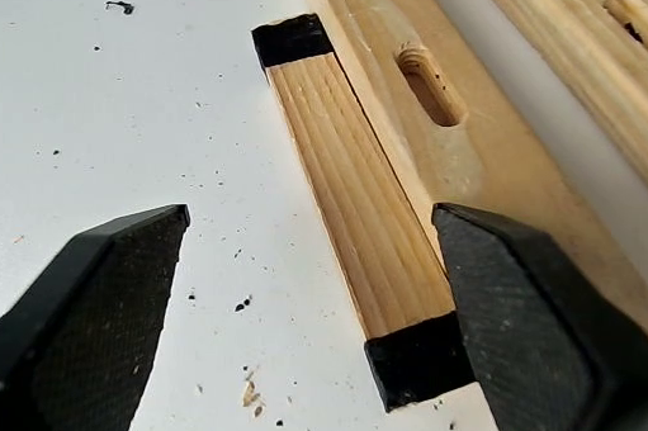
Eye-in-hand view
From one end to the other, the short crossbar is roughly 14 cm.
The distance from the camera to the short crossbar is 12 cm.
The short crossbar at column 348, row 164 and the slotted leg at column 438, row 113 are 3 cm apart.
